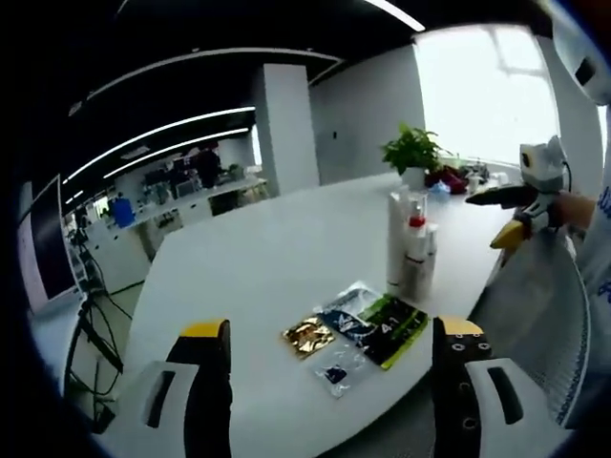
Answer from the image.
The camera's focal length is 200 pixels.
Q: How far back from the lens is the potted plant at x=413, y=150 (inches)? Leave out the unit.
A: 37.0
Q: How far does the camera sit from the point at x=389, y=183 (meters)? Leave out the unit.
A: 1.260
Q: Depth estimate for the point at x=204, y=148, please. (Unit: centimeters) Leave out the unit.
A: 404.1
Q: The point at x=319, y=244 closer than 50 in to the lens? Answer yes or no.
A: yes
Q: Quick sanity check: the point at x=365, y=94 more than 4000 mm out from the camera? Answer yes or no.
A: no
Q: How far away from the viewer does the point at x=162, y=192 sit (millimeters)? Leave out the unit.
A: 3317
